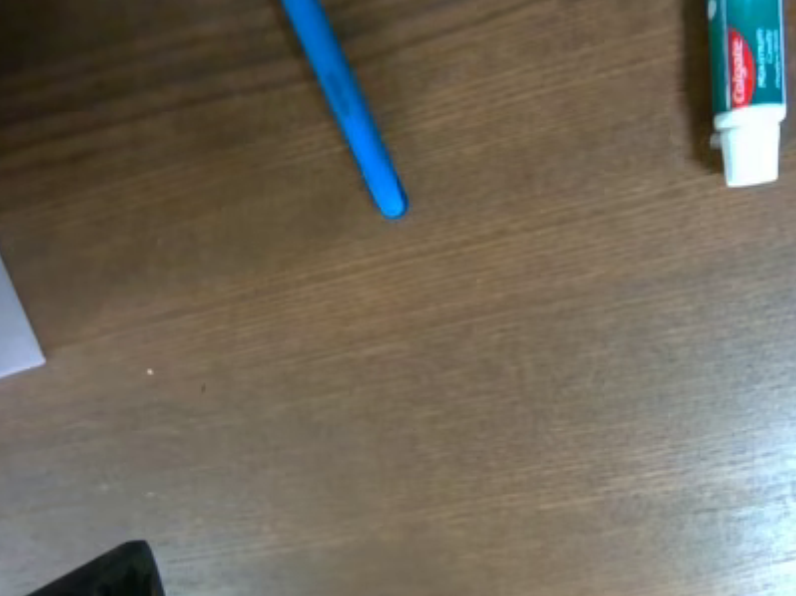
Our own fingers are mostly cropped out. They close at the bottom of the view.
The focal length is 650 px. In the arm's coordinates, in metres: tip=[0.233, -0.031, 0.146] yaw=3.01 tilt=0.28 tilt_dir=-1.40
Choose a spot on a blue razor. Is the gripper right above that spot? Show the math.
Blue razor: at (332, 64)
Spot straight below the gripper: (508, 366)
Gap right in the picture: about -0.061 m
Gap up in the picture: about 0.108 m
Picture right, in the arm's axes = (cos(yaw), sin(yaw)) = (cos(3.01), sin(3.01)) = (-0.991, 0.131)
Picture up, in the arm's axes = (-sin(yaw), cos(yaw)) = (-0.131, -0.991)
Move = gap right * picture right + gap up * picture up = -0.061 * (-0.991, 0.131) + 0.108 * (-0.131, -0.991) = (0.046, -0.115) m
Target = tip + move = (0.233, -0.031) + (0.046, -0.115) = (0.279, -0.146) m
Distance to move = sqrt(0.046^2 + (-0.115)^2) = 0.124 m
Lined up (within 0.02 m)? 0.124 >= 0.02, so no
